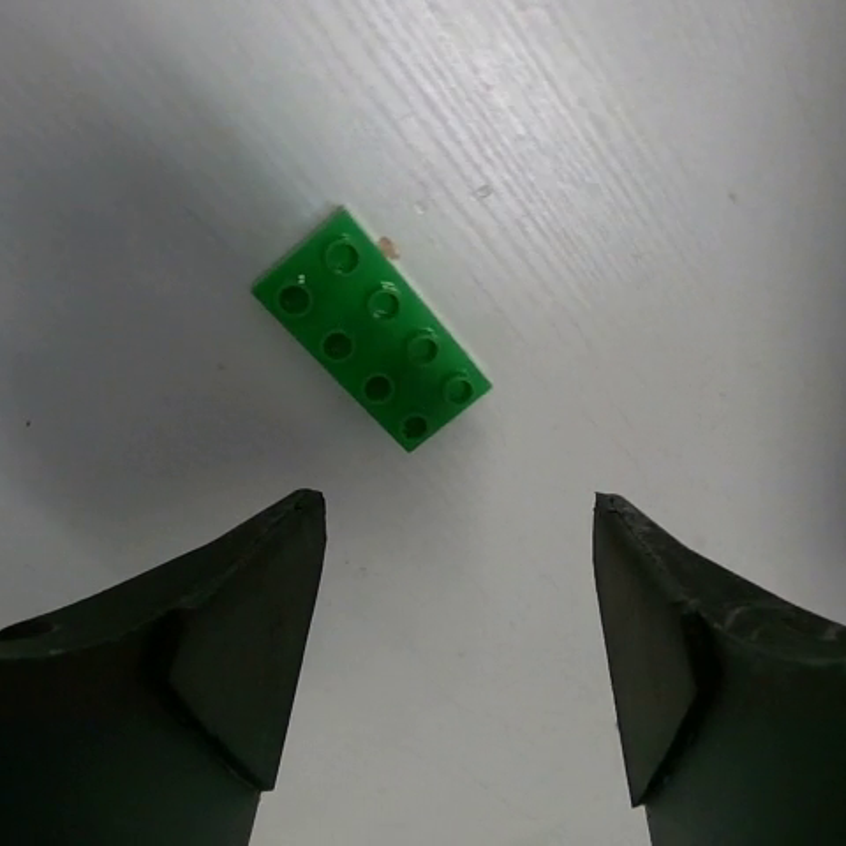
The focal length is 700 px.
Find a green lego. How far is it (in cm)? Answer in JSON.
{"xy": [376, 353], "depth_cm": 18.6}
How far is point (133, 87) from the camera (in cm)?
15.7
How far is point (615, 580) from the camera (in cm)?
12.4
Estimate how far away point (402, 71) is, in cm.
16.8
